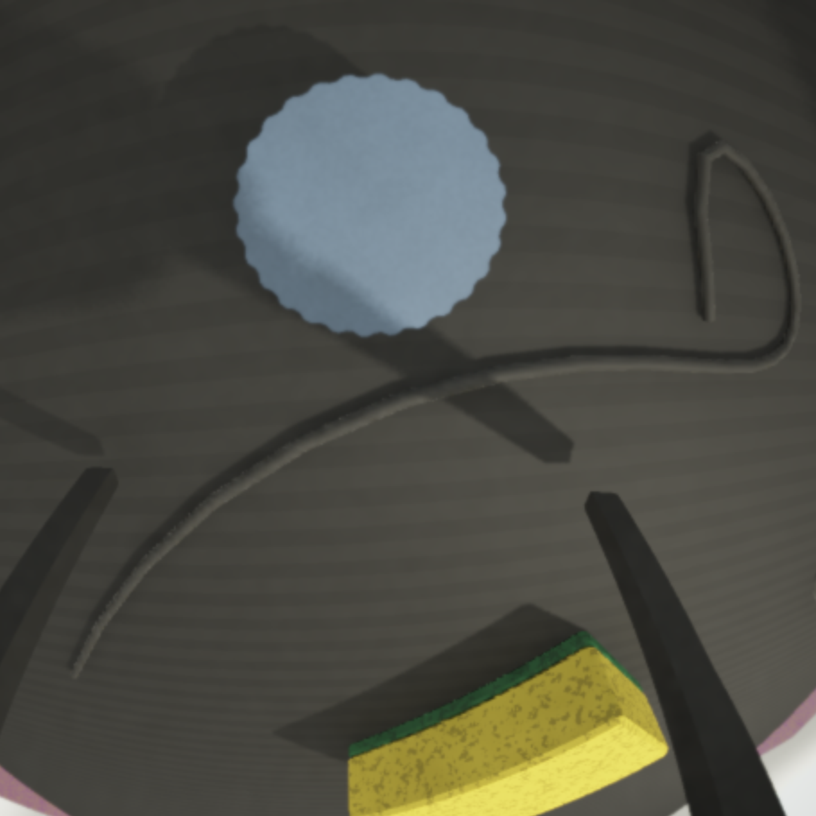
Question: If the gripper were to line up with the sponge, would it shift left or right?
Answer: Right

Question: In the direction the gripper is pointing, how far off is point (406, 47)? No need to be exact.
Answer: Roughly 19 mm

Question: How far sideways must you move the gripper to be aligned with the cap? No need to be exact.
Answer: 3 mm right

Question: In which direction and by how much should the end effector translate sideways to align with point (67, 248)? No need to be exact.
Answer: 60 mm left

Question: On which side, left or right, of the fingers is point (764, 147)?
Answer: Right

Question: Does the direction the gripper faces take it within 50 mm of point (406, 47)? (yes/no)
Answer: No

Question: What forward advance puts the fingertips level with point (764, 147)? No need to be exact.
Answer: Roughly 22 mm

